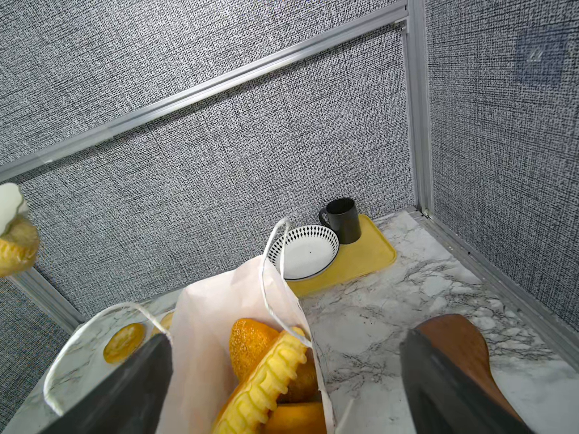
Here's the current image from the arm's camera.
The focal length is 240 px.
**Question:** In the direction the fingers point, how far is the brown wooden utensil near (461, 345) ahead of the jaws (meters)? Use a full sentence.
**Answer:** Depth-wise, along the approach, the brown wooden utensil near (461, 345) lies in front of the fingers by 0.203 meters.

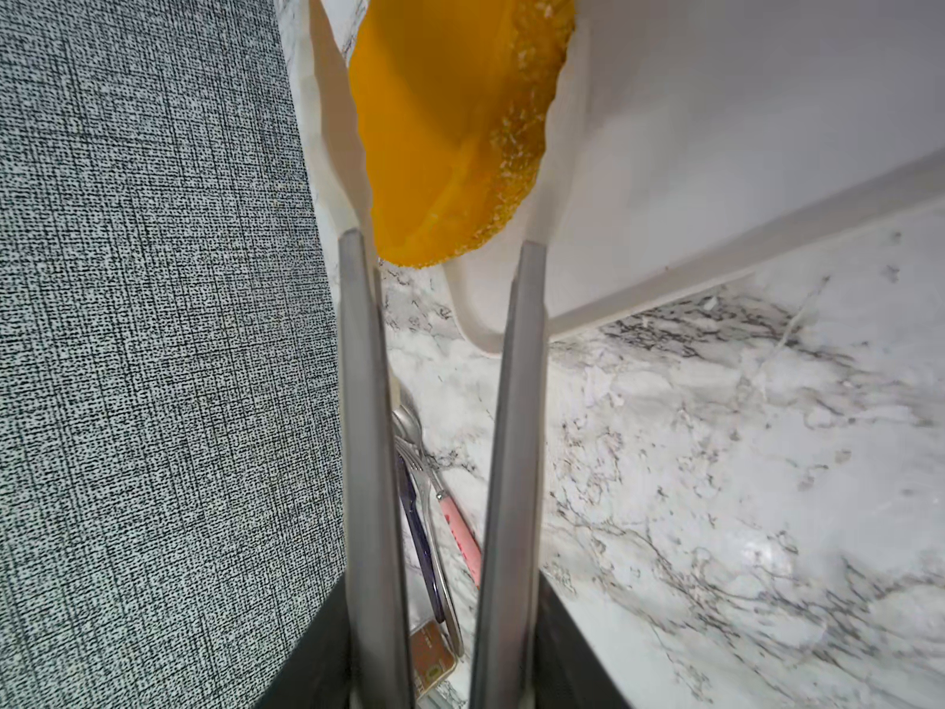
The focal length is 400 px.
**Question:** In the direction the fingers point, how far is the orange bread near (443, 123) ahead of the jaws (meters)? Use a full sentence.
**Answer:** Depth-wise, along the approach, the orange bread near (443, 123) lies in front of the fingers by 0.095 meters.

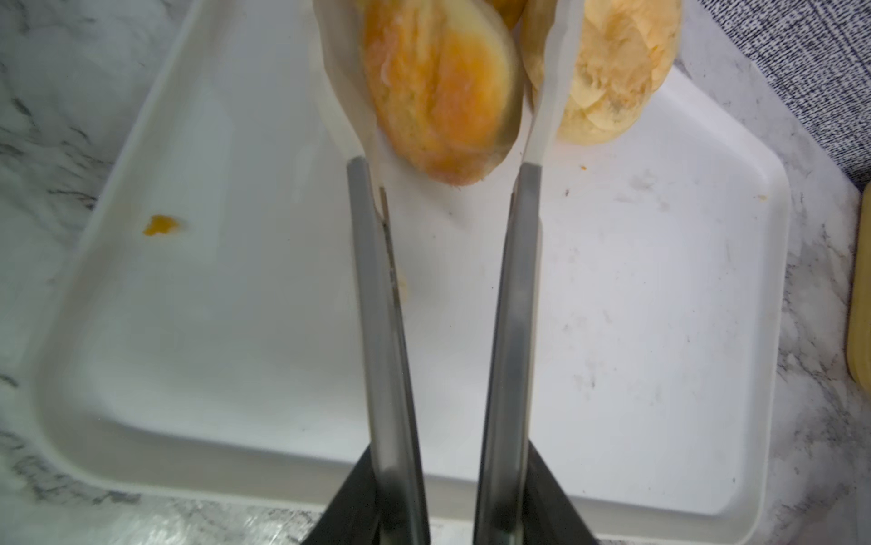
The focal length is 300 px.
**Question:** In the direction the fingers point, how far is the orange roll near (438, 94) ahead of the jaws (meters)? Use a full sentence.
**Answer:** Depth-wise, along the approach, the orange roll near (438, 94) lies in front of the fingers by 0.050 meters.

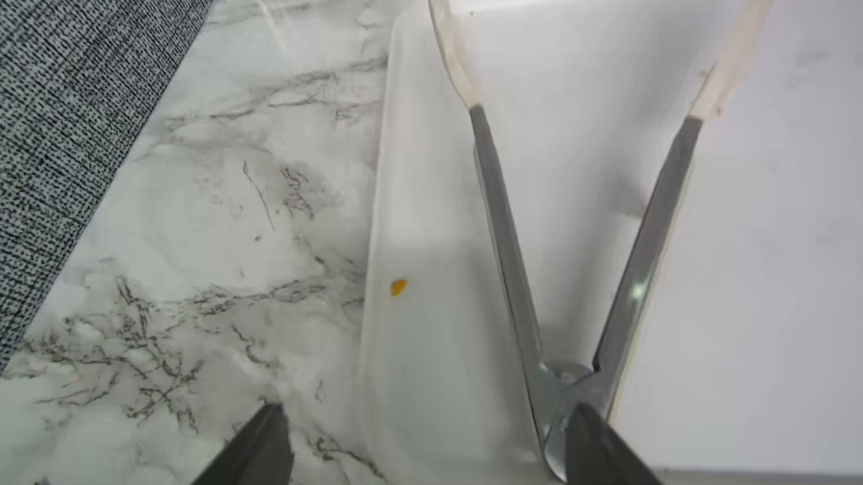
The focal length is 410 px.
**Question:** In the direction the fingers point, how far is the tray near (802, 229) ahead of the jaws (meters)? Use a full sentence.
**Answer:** Depth-wise, along the approach, the tray near (802, 229) lies in front of the fingers by 0.088 meters.

